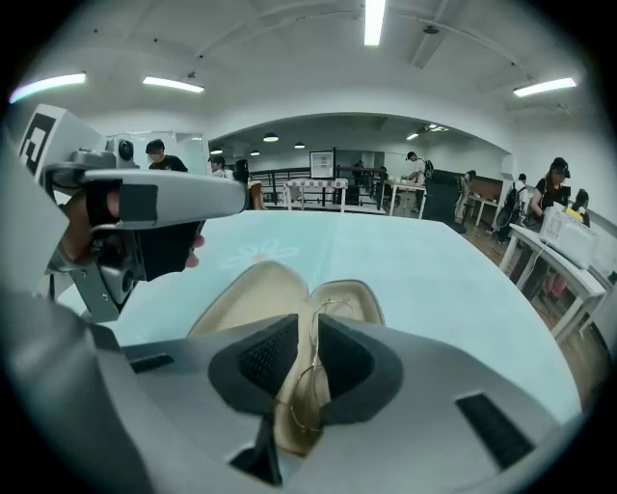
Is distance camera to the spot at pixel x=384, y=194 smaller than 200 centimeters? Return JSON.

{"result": false}

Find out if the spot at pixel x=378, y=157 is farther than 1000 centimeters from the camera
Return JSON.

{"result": false}

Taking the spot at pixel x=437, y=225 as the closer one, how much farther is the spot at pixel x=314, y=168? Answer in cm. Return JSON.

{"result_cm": 187}

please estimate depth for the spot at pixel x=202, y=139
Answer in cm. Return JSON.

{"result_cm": 296}

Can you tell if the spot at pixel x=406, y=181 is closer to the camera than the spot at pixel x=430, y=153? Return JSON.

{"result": true}

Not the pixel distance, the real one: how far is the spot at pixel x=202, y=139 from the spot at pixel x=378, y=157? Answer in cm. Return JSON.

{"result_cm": 588}

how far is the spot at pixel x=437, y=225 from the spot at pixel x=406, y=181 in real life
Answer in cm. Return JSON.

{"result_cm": 318}

